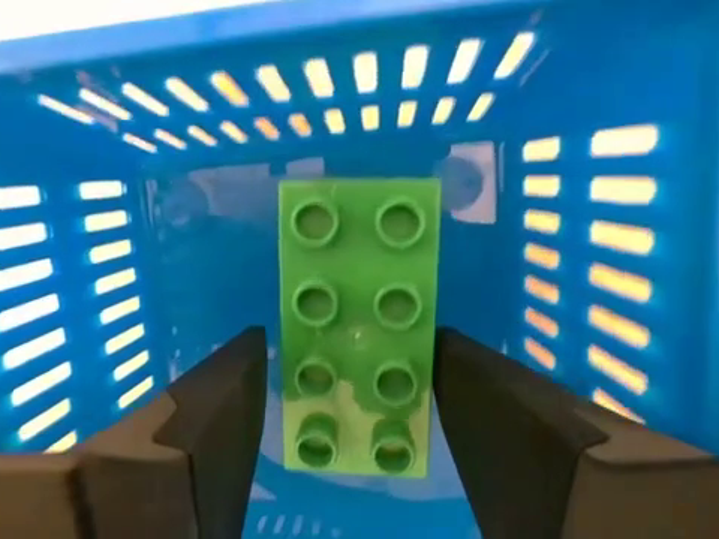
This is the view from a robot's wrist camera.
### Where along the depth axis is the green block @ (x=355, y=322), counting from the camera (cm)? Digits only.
10.3

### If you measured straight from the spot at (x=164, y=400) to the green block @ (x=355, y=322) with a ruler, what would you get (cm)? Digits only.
4.5

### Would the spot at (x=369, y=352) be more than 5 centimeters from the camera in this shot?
yes

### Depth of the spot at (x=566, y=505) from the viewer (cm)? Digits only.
6.4

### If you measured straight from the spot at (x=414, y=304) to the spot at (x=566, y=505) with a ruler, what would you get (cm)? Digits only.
4.5

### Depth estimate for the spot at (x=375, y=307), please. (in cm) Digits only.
9.9

